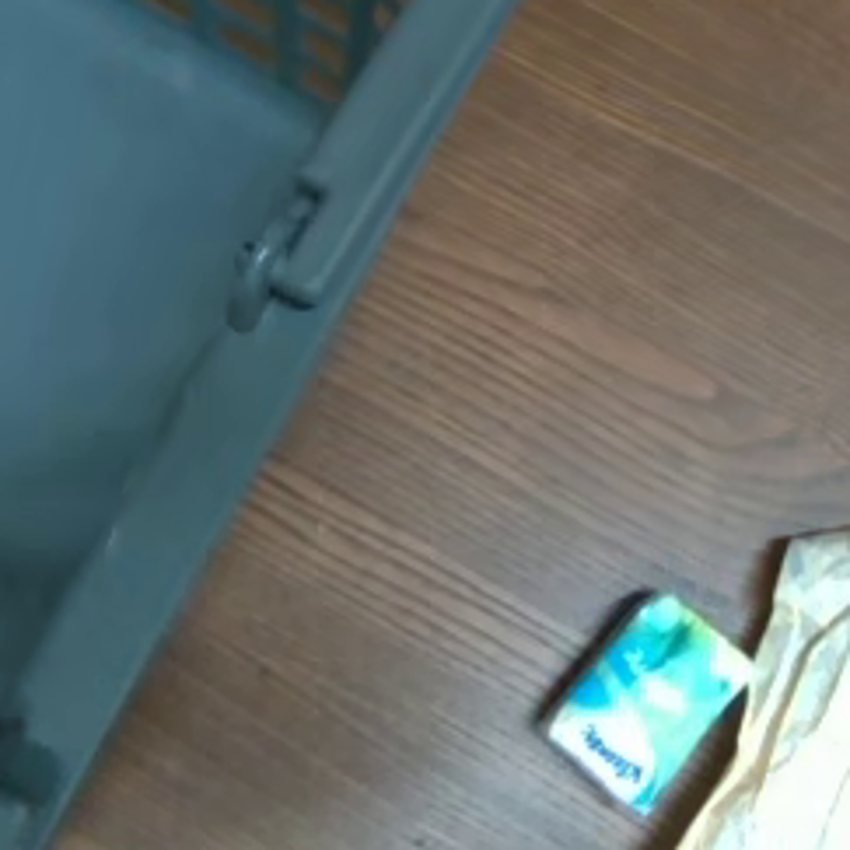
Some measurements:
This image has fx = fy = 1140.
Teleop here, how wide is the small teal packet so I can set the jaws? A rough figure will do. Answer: around 5 centimetres
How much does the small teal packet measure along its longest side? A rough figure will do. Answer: around 7 centimetres
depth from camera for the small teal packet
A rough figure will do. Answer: around 44 centimetres
